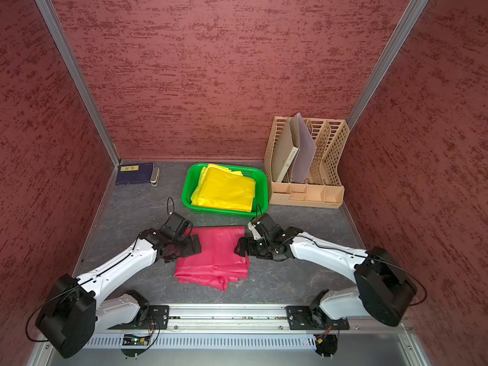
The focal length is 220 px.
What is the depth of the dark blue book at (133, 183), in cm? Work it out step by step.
True span ≈ 18.1 cm
Edge pixels: (115, 184), (151, 182)
Span in pixels = √((151 − 115)² + (184 − 182)²) = 36 px
Depth = focal length × true span ÷ span in pixels = 220 × 18.1 ÷ 36 = 110.6 cm
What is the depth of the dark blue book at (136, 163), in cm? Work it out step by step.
True span ≈ 17.9 cm
Edge pixels: (119, 164), (152, 162)
Span in pixels = √((152 − 119)² + (164 − 162)²) = 33 px
Depth = focal length × true span ÷ span in pixels = 220 × 17.9 ÷ 33 = 119.3 cm
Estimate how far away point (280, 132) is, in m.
1.084
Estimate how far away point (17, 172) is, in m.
0.635
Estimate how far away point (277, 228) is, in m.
0.695
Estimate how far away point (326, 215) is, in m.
1.020
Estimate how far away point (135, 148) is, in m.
1.206
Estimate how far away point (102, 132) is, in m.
1.091
